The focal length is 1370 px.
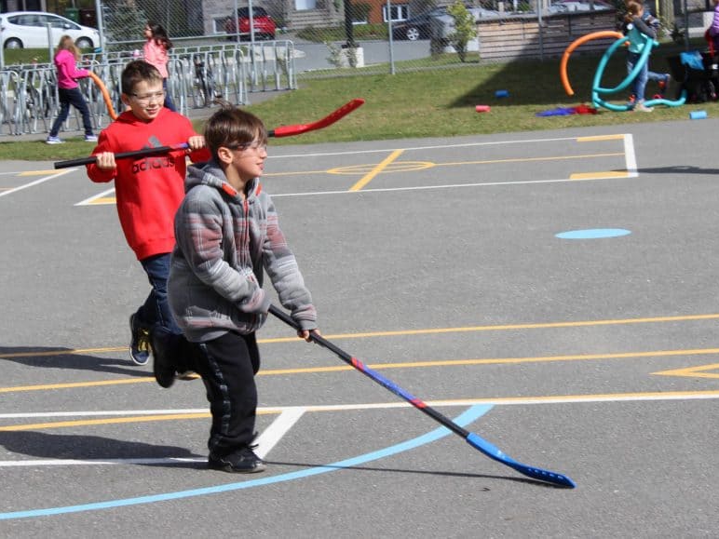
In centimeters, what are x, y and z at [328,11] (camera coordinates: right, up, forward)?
(-76, 625, 3313)

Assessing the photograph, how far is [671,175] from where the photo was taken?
14268 millimetres

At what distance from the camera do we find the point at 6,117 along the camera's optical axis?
26546 mm

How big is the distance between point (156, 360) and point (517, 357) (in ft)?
7.18

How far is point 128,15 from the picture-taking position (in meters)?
30.7

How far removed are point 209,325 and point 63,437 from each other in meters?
1.36

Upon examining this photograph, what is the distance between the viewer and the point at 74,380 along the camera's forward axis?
312 inches

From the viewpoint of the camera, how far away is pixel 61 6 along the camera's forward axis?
4910cm

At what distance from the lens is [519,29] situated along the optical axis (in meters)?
31.2

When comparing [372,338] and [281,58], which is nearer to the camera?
[372,338]

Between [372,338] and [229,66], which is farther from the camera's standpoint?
[229,66]

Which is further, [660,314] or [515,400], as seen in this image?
[660,314]

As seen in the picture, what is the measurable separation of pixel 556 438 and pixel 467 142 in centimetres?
1311

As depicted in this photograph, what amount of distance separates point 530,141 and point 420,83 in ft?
34.1

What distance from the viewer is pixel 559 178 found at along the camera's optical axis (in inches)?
584

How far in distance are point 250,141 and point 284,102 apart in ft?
70.0

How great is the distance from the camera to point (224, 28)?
32.5m

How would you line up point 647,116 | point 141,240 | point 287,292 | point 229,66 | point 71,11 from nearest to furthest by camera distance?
point 287,292
point 141,240
point 647,116
point 229,66
point 71,11

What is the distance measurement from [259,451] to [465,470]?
3.30 feet

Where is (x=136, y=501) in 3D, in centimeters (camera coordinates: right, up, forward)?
(-91, -95, 562)

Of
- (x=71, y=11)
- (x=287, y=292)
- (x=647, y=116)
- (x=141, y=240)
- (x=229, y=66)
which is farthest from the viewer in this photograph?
(x=71, y=11)

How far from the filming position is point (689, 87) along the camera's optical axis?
21205 millimetres

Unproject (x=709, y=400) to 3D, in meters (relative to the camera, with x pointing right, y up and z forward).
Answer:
(1.68, -0.63, 6.56)
